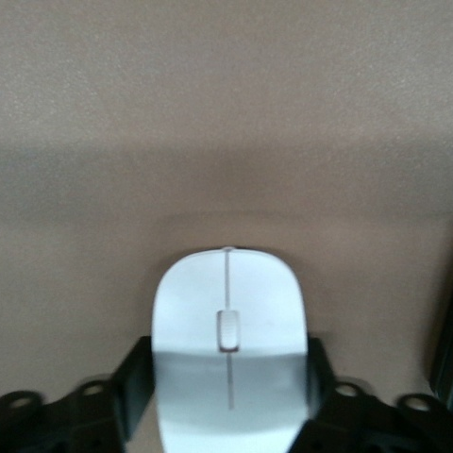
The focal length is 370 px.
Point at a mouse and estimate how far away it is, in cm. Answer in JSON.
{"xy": [229, 323], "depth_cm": 13.4}
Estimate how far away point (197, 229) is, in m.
0.14
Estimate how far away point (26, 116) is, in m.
0.13
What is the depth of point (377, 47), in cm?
12.4
